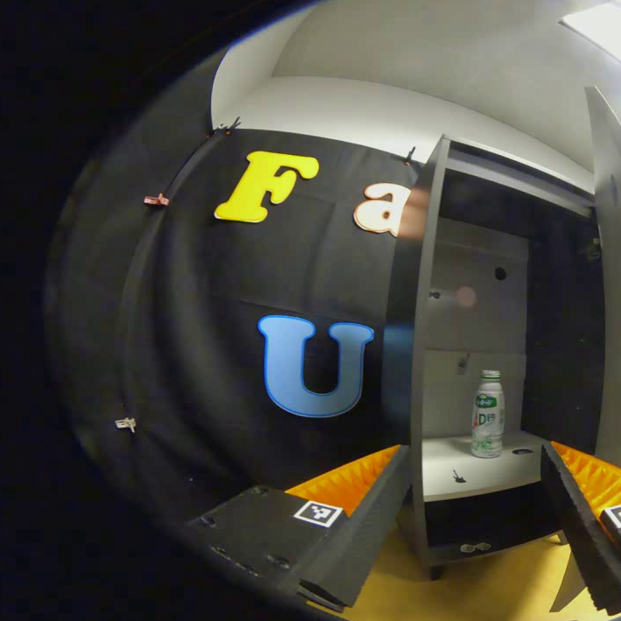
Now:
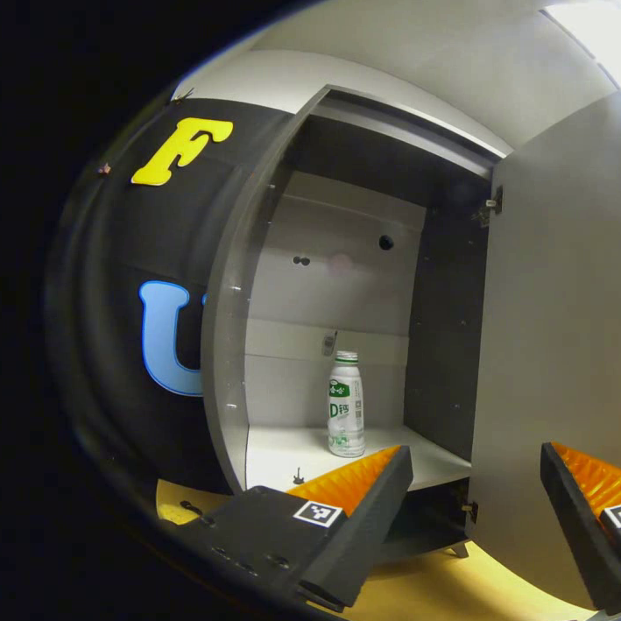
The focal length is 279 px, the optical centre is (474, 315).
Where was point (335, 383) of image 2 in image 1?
[484, 396]
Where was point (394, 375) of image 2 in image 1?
[516, 387]
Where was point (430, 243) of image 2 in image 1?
[539, 272]
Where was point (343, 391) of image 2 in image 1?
[491, 402]
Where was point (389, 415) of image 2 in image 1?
[513, 422]
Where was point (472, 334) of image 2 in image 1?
[591, 347]
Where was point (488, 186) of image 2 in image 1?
[590, 222]
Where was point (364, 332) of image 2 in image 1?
[490, 352]
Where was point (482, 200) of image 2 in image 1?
[584, 234]
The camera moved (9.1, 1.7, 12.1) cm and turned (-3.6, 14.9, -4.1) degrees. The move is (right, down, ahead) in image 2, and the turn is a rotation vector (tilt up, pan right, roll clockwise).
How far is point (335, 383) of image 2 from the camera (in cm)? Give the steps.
Match in image 1: (484, 396)
Lens distortion: too large to triangulate
Depth by eye: about 39.6 cm
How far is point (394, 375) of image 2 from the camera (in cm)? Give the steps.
Match in image 1: (516, 387)
Lens distortion: too large to triangulate
Depth by eye: about 61.6 cm
